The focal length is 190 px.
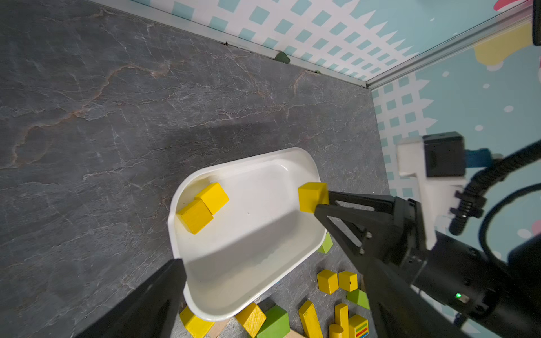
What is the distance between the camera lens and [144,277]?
0.22 metres

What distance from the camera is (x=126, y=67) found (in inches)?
9.43

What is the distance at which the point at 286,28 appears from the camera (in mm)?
389

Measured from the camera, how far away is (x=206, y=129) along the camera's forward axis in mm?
292

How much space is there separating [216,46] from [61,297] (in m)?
0.36

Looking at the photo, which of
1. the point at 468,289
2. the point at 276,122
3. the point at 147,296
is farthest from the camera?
the point at 276,122

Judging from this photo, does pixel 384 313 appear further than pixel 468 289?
No

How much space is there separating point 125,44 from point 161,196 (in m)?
0.19

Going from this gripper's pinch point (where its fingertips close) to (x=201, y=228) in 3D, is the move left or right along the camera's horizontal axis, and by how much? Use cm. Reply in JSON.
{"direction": "left", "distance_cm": 9.2}

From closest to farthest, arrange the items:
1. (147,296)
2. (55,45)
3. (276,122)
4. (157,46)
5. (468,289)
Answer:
(147,296), (468,289), (55,45), (157,46), (276,122)

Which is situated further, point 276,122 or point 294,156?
point 276,122

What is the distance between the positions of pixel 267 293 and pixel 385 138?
25.87 inches

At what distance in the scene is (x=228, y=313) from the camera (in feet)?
0.71

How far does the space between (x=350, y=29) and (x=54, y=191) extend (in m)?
0.56

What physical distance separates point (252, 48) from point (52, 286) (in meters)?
0.44

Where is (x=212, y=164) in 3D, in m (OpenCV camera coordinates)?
(-0.093, 0.001, 0.290)

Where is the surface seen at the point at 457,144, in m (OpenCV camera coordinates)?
(0.144, -0.014, 0.147)

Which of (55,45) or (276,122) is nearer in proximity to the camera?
(55,45)

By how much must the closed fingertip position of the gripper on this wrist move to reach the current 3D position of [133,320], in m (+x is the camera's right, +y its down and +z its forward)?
(-0.047, -0.002, -0.033)

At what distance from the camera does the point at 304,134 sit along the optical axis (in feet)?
1.41

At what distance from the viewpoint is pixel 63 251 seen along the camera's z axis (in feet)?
0.61

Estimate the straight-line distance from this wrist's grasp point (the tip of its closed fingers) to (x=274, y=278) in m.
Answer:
0.20

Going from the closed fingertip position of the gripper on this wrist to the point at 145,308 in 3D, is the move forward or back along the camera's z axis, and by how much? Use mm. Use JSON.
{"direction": "back", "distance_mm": 27}

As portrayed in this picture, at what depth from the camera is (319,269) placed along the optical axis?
15.83 inches

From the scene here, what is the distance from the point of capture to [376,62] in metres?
0.59

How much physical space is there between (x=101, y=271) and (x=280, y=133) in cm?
31.9

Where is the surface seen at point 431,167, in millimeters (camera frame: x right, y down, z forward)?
(133, 3, 158)
